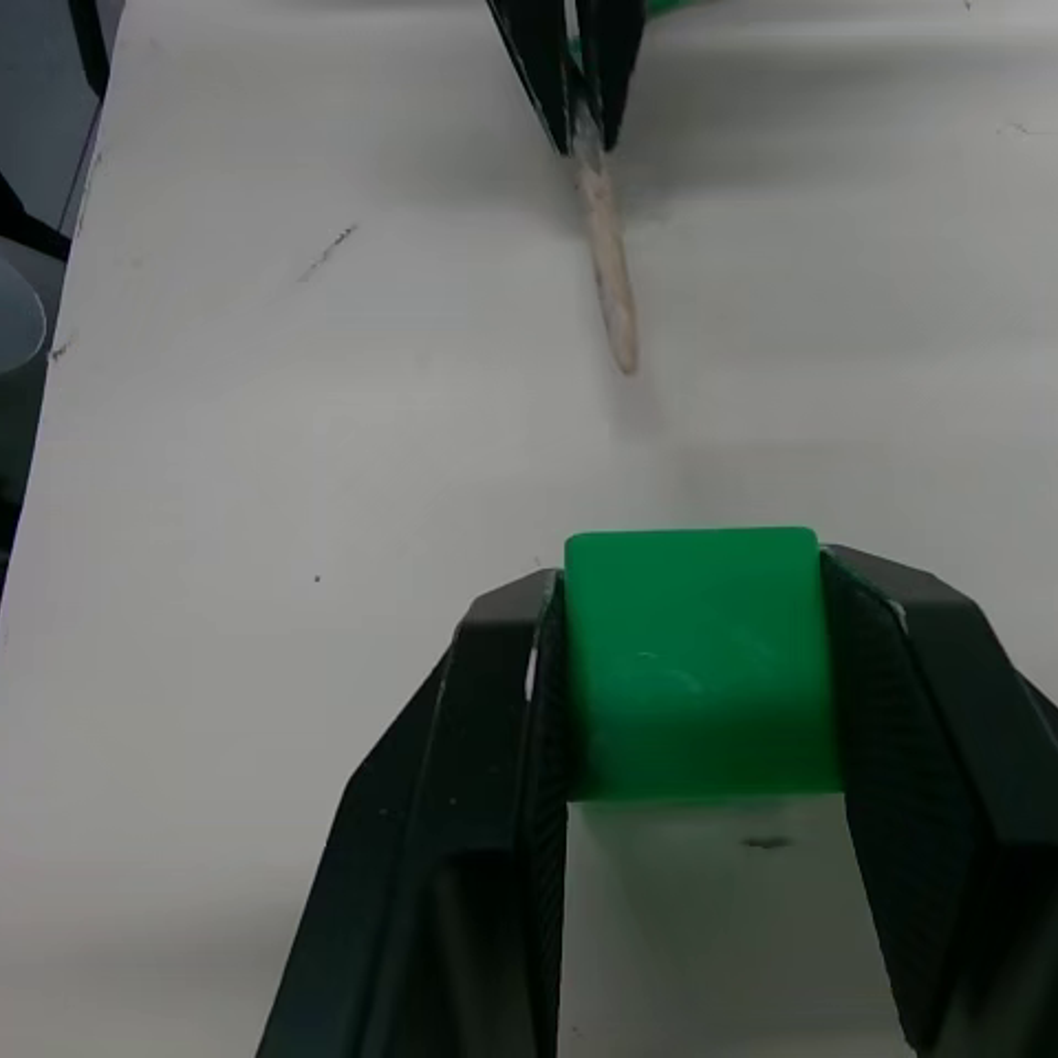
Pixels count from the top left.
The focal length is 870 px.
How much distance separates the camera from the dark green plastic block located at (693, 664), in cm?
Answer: 8.5
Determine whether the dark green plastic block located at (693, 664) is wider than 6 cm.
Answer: Nope
